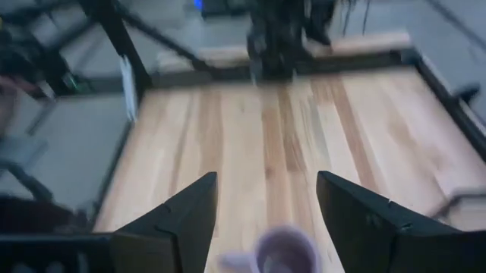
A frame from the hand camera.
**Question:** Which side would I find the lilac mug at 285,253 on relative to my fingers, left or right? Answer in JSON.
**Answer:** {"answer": "right"}

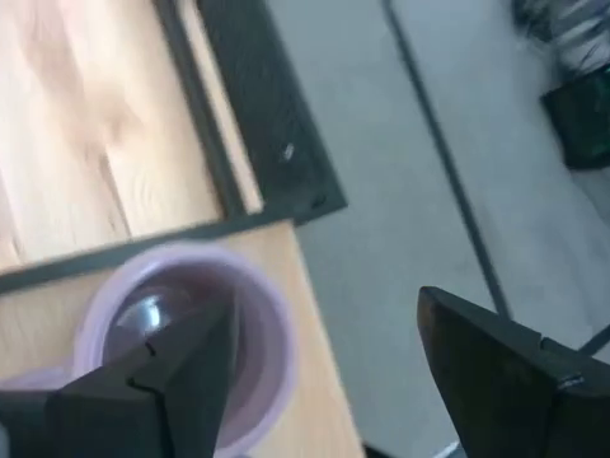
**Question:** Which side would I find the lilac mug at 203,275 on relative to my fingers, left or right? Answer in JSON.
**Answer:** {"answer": "left"}

